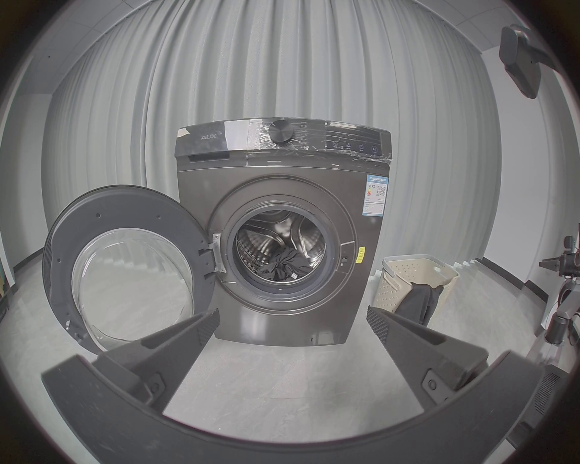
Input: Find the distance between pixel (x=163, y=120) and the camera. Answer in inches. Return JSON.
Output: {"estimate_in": 27.7}
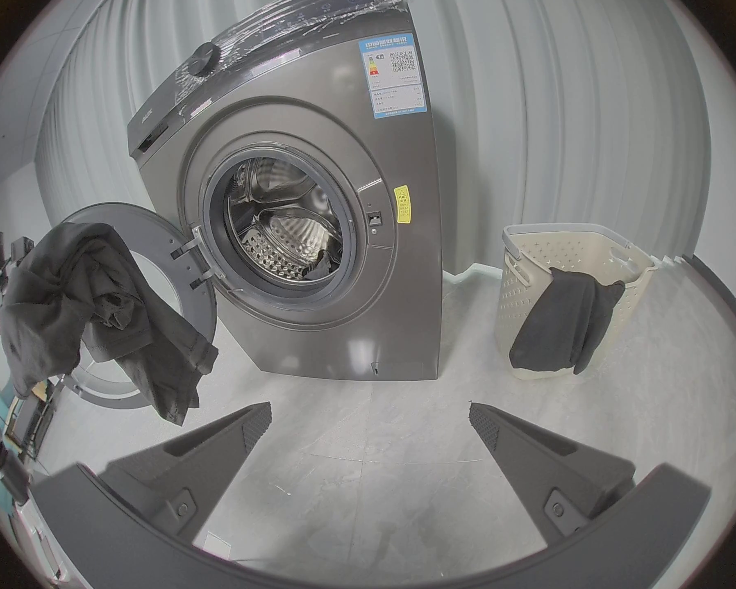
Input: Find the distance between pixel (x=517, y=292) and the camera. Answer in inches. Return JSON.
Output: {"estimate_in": 17.2}
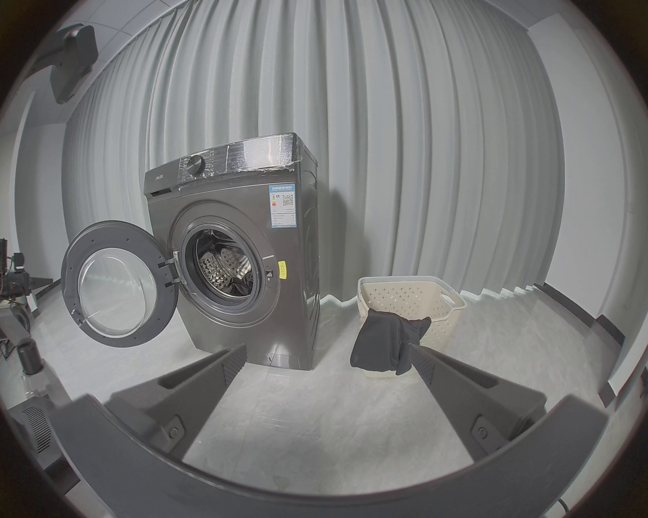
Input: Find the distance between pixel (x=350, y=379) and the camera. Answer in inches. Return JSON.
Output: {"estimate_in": 24.8}
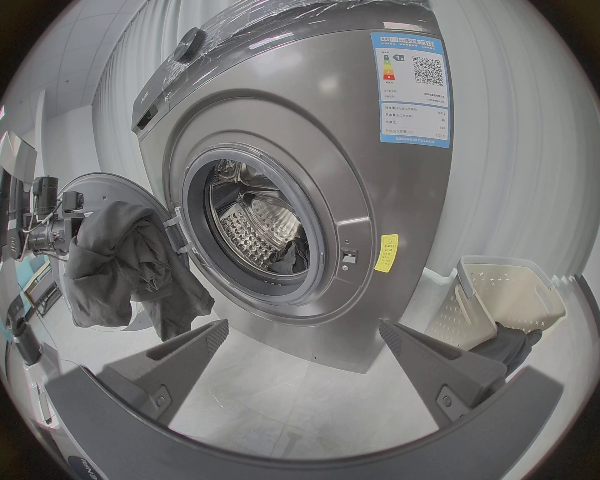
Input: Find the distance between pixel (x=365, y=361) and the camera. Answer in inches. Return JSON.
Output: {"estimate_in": 13.6}
